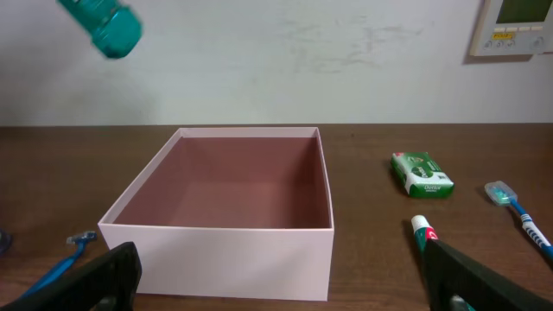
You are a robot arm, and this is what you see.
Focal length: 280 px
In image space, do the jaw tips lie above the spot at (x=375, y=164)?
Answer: No.
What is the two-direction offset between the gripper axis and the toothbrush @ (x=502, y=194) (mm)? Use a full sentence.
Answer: To line the gripper up with the toothbrush @ (x=502, y=194) in its own frame, it should move 300 millimetres to the right and 129 millimetres down.
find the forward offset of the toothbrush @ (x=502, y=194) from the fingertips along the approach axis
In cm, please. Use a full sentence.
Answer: Only counting the approach direction, the toothbrush @ (x=502, y=194) is forward of the fingertip plane by 24.1 centimetres.
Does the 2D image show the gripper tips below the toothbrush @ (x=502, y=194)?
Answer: Yes.
